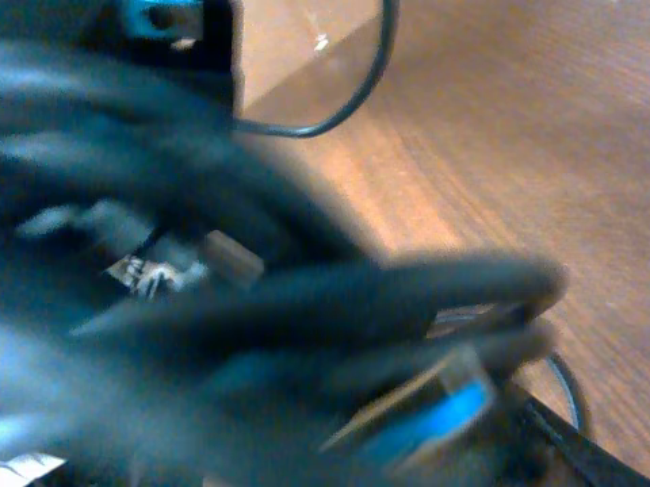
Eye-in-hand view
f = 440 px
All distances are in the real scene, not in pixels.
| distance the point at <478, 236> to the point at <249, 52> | 0.59 m. |
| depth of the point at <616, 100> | 0.35 m. |
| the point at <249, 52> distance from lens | 0.76 m. |
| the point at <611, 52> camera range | 0.39 m. |
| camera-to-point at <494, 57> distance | 0.48 m. |
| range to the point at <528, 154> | 0.37 m. |
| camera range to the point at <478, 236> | 0.34 m. |
